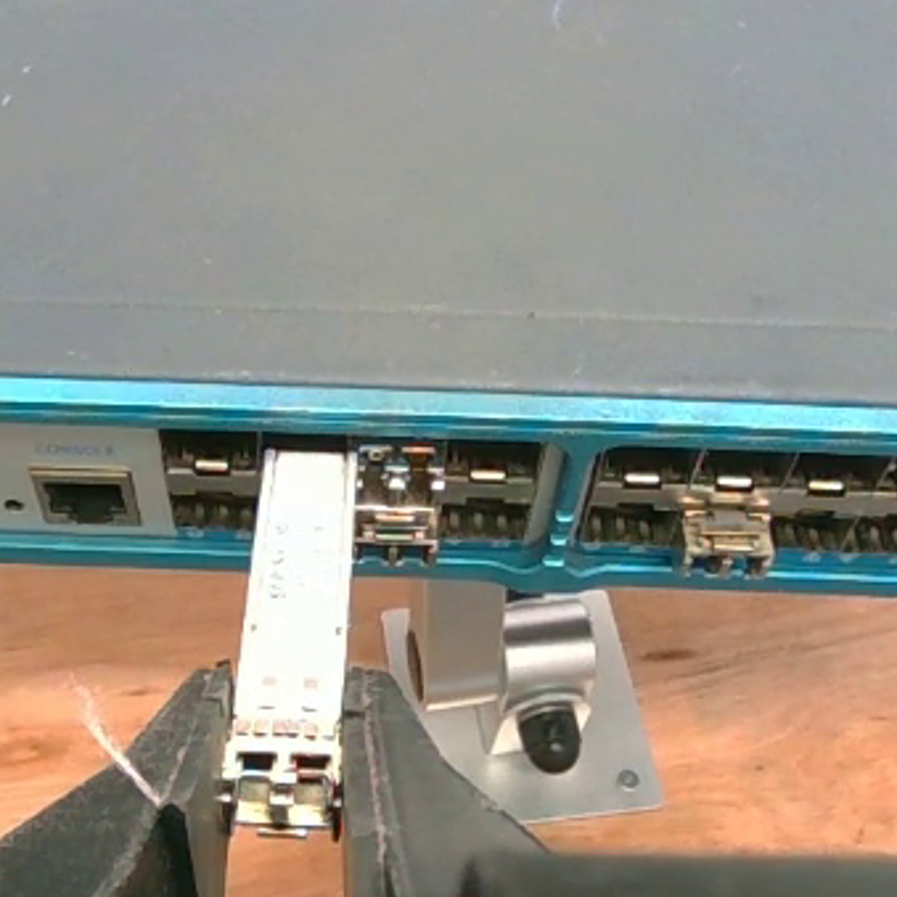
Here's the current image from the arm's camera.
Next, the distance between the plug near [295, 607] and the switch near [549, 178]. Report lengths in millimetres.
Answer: Roughly 95 millimetres.
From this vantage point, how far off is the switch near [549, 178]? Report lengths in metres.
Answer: Roughly 0.194 metres.
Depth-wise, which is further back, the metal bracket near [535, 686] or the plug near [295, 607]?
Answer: The metal bracket.
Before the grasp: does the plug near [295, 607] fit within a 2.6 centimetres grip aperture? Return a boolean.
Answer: True
